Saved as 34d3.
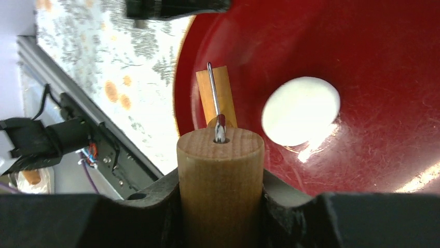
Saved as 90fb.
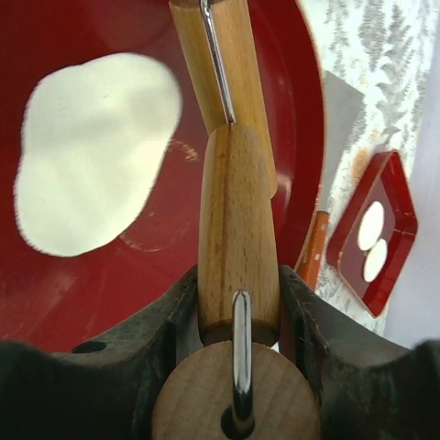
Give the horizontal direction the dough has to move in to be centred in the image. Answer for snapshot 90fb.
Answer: Right.
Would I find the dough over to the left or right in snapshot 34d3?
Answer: Right.
